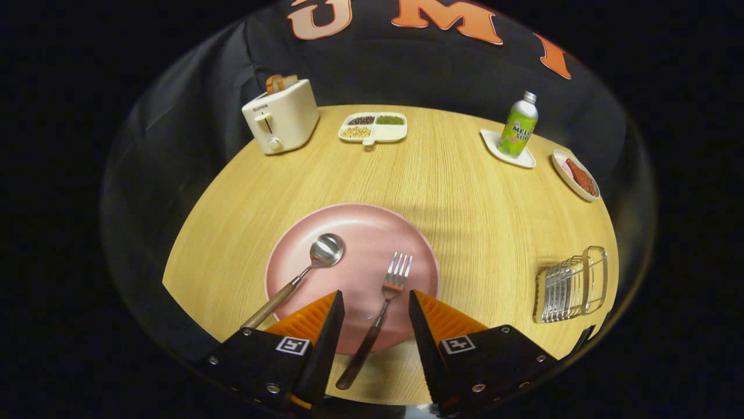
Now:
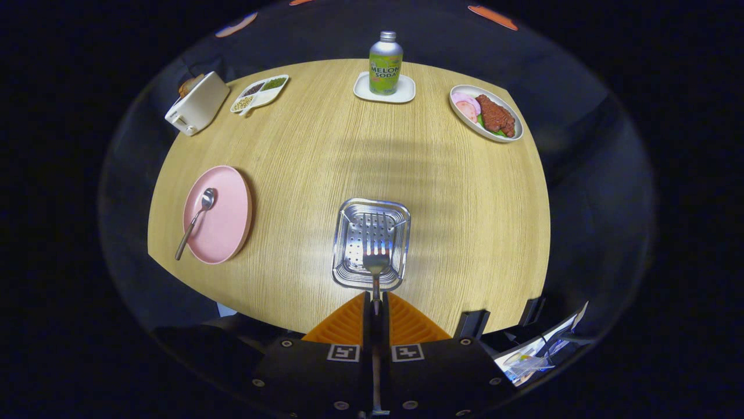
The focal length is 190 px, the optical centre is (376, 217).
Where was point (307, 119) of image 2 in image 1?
[460, 171]
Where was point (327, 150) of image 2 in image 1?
[498, 209]
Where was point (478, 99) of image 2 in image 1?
[567, 163]
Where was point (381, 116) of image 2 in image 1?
[521, 179]
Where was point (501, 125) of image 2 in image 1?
[586, 187]
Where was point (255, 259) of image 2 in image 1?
hidden
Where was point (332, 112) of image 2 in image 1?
[482, 169]
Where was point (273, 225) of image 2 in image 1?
[458, 296]
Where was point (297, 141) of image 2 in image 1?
[462, 195]
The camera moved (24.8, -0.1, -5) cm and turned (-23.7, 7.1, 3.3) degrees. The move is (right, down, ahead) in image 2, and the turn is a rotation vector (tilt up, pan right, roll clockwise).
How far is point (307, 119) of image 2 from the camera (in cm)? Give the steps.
In image 1: (460, 171)
Lens distortion: too large to triangulate
Depth ≈ 31.9 cm
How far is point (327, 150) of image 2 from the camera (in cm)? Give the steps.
In image 1: (498, 209)
Lens distortion: too large to triangulate
Depth ≈ 30.7 cm
